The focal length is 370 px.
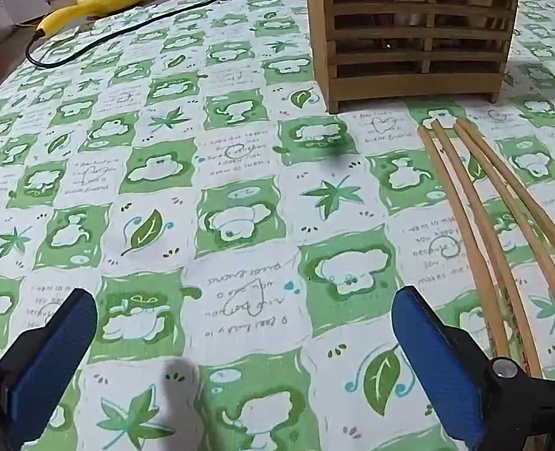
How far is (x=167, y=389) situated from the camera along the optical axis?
128 mm

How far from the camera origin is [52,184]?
20.7 cm

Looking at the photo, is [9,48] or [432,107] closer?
[432,107]

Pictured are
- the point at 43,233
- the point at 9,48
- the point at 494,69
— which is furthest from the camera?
the point at 9,48

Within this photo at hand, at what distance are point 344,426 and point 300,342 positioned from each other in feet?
0.125

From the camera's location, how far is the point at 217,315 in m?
0.148

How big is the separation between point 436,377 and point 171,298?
0.112m

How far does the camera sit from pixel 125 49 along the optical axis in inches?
13.44

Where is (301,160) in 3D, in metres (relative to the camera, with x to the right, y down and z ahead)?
(0.014, -0.037, 0.206)

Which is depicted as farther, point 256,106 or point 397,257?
point 256,106

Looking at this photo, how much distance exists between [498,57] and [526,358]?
0.657 feet

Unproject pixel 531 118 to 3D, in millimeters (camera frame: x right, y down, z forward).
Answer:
(191, -73, 217)

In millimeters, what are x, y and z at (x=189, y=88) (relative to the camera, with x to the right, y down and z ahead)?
(-68, -106, 266)

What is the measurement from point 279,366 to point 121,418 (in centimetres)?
6.4

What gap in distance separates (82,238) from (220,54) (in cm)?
21.1

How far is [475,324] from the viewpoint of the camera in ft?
0.446

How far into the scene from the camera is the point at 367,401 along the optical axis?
0.122m

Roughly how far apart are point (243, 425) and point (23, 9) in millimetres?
2756

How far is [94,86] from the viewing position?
29.2 centimetres

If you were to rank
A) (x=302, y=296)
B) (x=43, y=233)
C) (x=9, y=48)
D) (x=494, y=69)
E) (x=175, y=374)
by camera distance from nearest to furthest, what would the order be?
(x=175, y=374), (x=302, y=296), (x=43, y=233), (x=494, y=69), (x=9, y=48)

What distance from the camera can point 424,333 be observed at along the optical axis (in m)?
0.096

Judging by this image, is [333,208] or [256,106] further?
[256,106]

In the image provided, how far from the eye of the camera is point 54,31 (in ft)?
1.322
